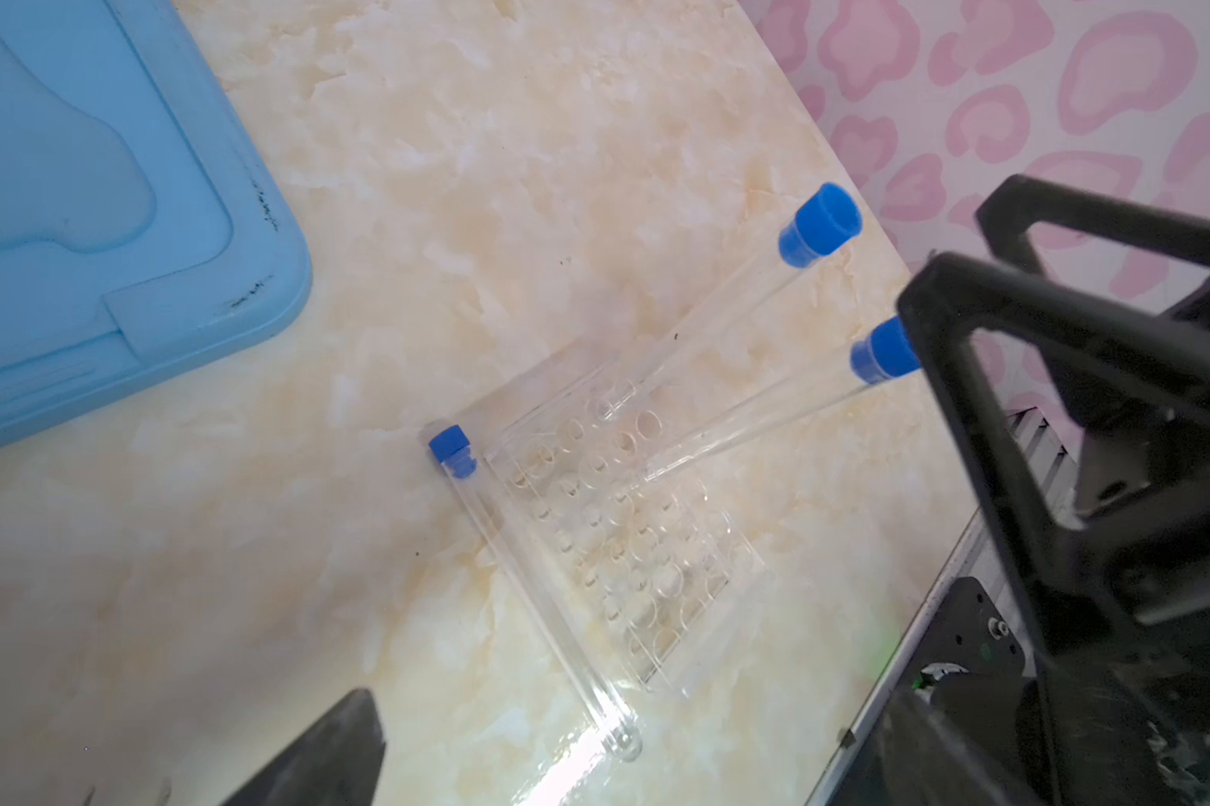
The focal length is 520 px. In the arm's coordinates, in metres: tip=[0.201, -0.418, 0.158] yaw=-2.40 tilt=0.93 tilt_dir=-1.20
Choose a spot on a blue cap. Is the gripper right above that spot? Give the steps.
Blue cap: at (830, 219)
Where the gripper would land: (462, 679)
Gap right in the picture ≈ 0.053 m
Gap up in the picture ≈ 0.113 m
Picture right, in the arm's axes = (cos(yaw), sin(yaw)) = (cos(-2.40), sin(-2.40)) = (-0.737, -0.675)
Picture up, in the arm's axes = (-sin(yaw), cos(yaw)) = (0.675, -0.737)
Move = gap right * picture right + gap up * picture up = 0.053 * (-0.737, -0.675) + 0.113 * (0.675, -0.737) = (0.037, -0.119) m
Goal = tip + move = (0.201, -0.418) + (0.037, -0.119) = (0.238, -0.537) m
Length of the move = sqrt(0.037^2 + (-0.119)^2) = 0.125 m
Lined up (within 0.02 m)? 0.125 >= 0.02, so no
